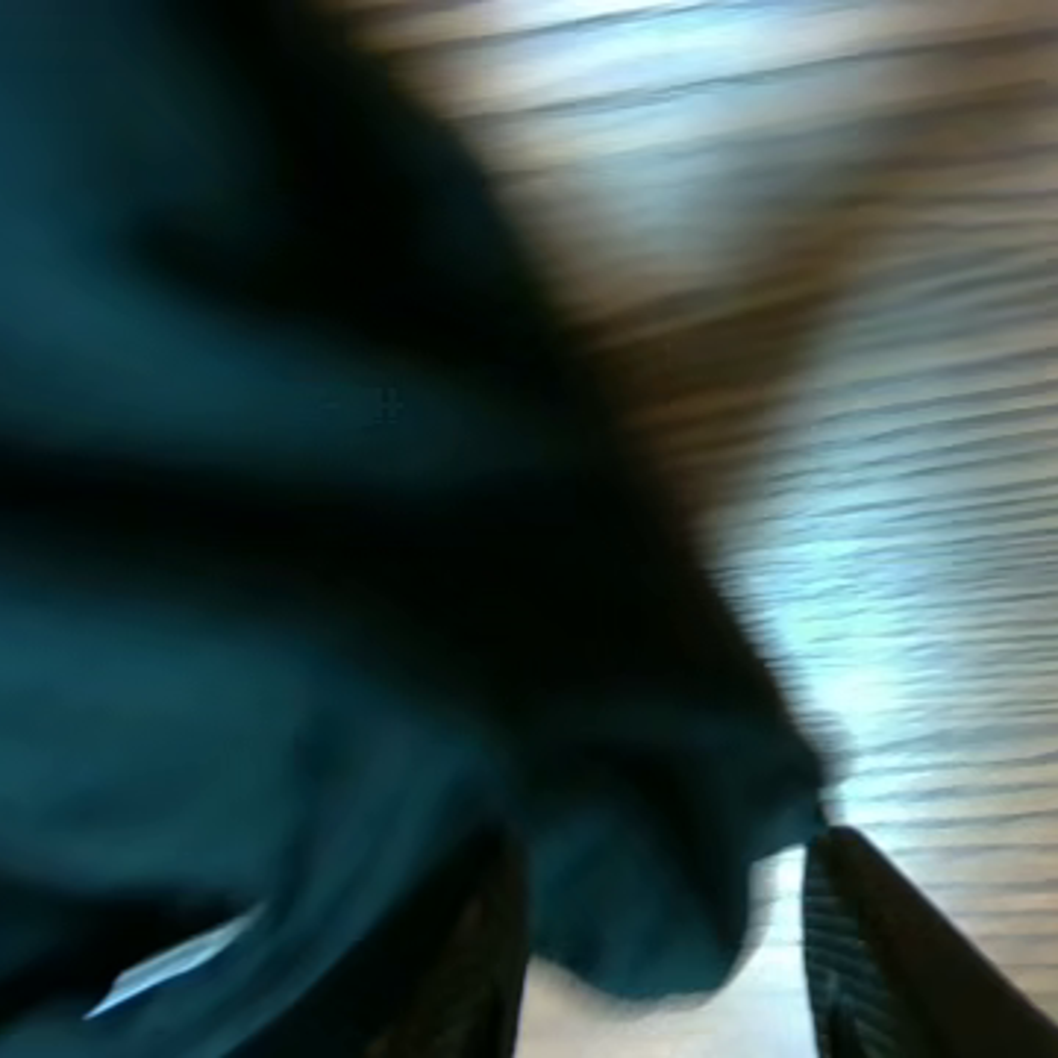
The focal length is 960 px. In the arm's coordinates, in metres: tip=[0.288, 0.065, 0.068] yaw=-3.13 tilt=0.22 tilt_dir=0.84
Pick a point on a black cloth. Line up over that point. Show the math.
Black cloth: at (230, 618)
Where the gripper would land: (733, 482)
Error right in the picture ≈ -0.082 m
Error up in the picture ≈ -0.022 m
Picture right, in the arm's axes = (cos(yaw), sin(yaw)) = (cos(-3.13), sin(-3.13)) = (-1.000, -0.012)
Picture up, in the arm's axes = (-sin(yaw), cos(yaw)) = (0.012, -1.000)
Move = error right · picture right + error up · picture up = -0.082 · (-1.000, -0.012) + (-0.022) · (0.012, -1.000) = (0.082, 0.023) m
Goal = tip + move = (0.288, 0.065) + (0.082, 0.023) = (0.370, 0.088) m
Length of the move = √(0.082² + 0.023²) = 0.085 m
Lined up to begin with (within 0.02 m)? 0.085 ≥ 0.02, so no
